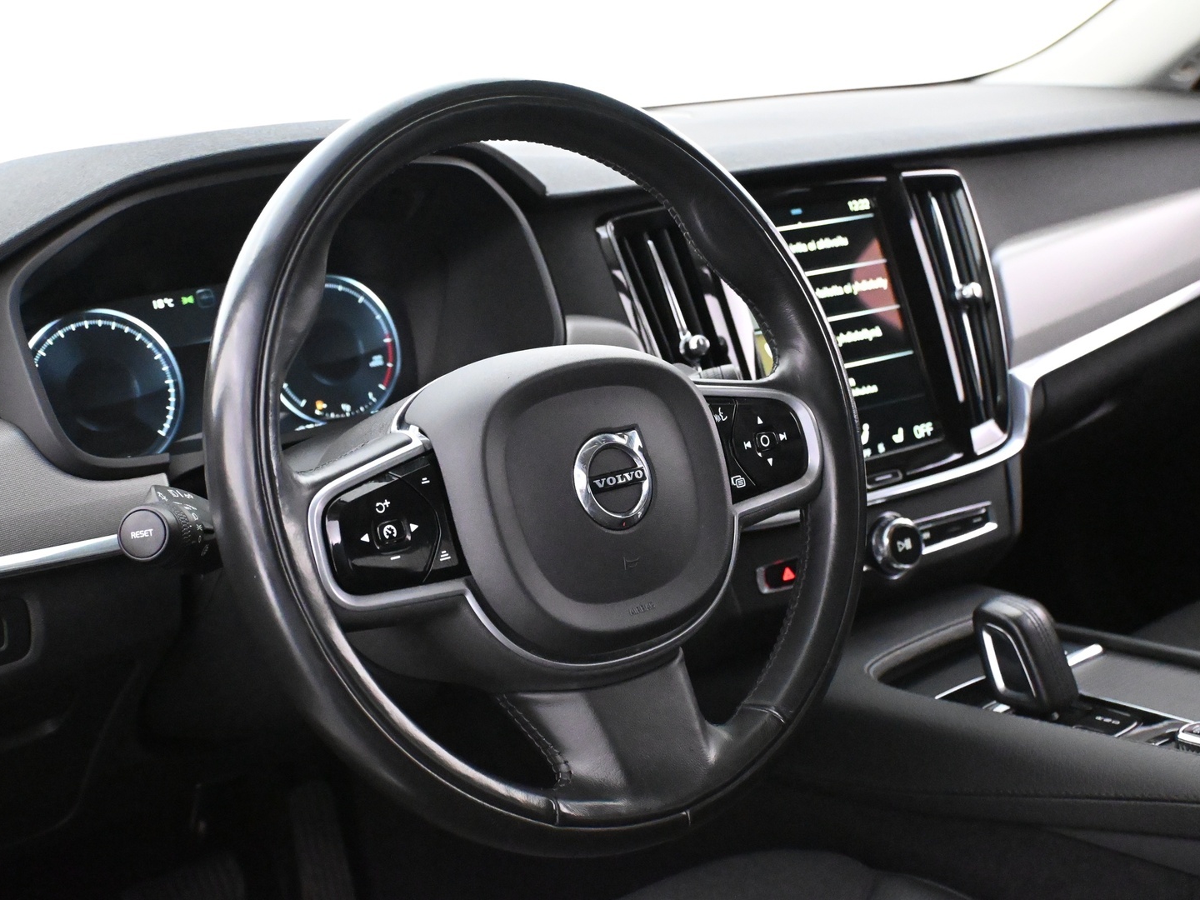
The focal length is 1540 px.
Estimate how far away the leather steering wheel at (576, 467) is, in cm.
74.9
